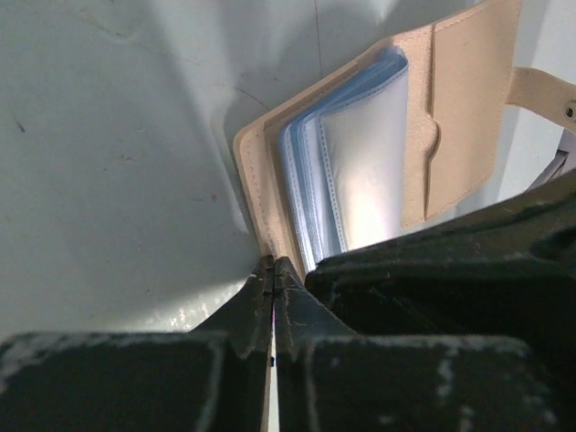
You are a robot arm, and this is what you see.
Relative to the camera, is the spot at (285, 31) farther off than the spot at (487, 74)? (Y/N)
N
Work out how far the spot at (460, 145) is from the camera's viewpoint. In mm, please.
211
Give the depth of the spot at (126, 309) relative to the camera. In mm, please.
112
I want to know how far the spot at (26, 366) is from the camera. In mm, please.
32
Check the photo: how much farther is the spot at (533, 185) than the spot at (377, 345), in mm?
425
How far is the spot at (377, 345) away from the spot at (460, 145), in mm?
202
